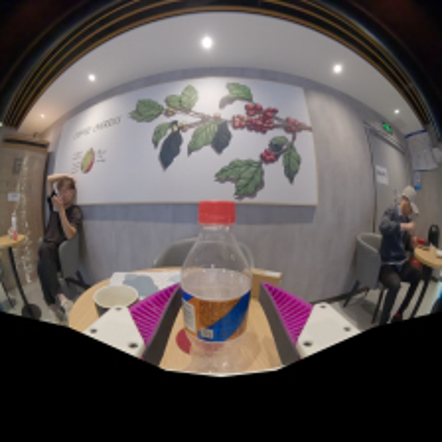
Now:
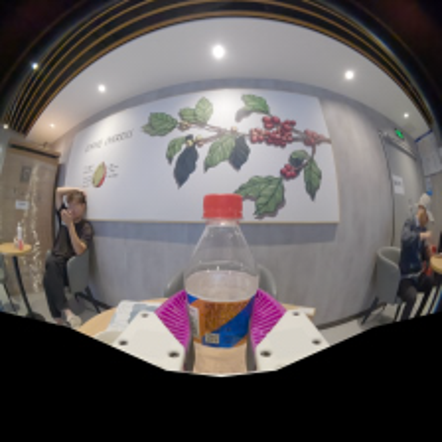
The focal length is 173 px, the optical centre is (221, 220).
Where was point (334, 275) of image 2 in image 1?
[313, 255]
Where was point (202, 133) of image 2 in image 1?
[186, 119]
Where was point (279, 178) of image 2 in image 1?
[259, 162]
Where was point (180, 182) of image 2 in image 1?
[165, 165]
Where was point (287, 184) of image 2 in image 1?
[266, 168]
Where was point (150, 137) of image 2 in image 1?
[137, 123]
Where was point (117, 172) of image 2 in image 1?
[105, 157]
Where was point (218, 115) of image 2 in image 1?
[202, 102]
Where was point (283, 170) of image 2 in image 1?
[263, 154]
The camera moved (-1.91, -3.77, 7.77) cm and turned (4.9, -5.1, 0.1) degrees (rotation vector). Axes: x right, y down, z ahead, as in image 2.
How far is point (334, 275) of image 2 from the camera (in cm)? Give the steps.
Same point in image 1: (313, 255)
Lens distortion: too large to triangulate
Depth by eye ≈ 118.1 cm
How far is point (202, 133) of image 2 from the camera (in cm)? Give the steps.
Same point in image 1: (186, 119)
Lens distortion: too large to triangulate
Depth by eye ≈ 126.0 cm
